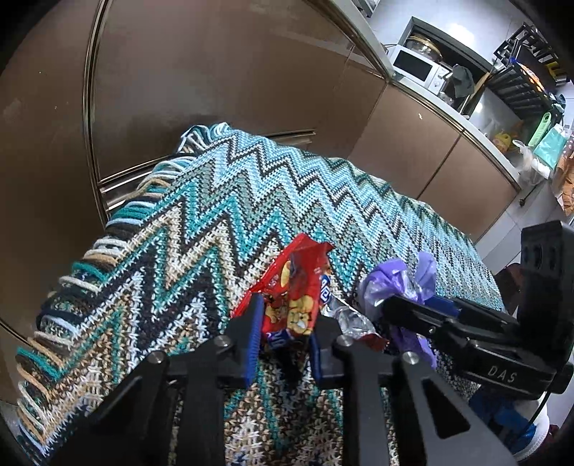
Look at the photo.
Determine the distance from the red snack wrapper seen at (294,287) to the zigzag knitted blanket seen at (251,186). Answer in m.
0.132
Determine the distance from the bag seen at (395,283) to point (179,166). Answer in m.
0.205
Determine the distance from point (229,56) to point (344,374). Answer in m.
0.342
